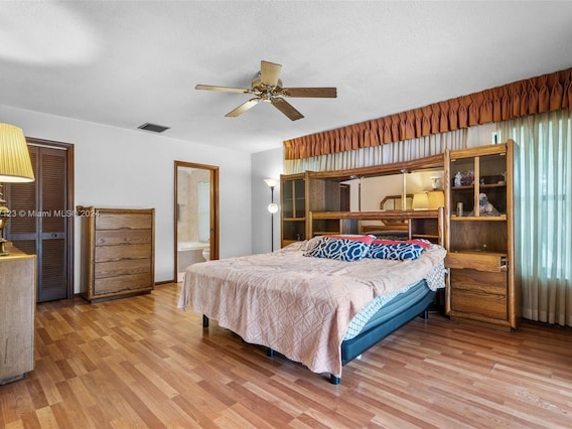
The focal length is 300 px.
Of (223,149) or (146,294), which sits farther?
(223,149)

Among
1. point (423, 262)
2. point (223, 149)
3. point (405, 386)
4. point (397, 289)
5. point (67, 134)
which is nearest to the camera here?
point (405, 386)

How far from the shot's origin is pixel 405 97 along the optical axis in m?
3.31

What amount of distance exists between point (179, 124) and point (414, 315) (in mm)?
3789

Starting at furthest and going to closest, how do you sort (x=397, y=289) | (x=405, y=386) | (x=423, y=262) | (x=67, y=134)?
(x=67, y=134)
(x=423, y=262)
(x=397, y=289)
(x=405, y=386)

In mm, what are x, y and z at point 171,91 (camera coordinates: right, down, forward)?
(-1181, -1278, 3174)

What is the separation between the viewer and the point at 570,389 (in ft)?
6.02

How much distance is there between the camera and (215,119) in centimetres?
407

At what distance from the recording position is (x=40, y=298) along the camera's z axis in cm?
393

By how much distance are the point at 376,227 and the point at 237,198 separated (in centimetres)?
297

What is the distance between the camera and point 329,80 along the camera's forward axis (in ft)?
9.44

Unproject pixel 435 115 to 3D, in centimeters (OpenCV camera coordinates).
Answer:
(176, -116, 352)

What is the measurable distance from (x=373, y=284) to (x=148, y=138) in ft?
13.8

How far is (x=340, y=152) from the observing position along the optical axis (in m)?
4.53

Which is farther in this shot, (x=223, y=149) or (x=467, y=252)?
(x=223, y=149)

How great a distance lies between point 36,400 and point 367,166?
3932mm

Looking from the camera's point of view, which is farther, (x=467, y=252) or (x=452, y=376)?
(x=467, y=252)

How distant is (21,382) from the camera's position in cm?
202

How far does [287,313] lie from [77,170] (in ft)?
12.3

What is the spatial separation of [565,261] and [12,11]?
477 cm

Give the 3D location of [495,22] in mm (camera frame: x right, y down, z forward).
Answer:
(1429, -1305, 2031)

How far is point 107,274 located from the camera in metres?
4.00

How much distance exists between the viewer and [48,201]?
3.99 metres
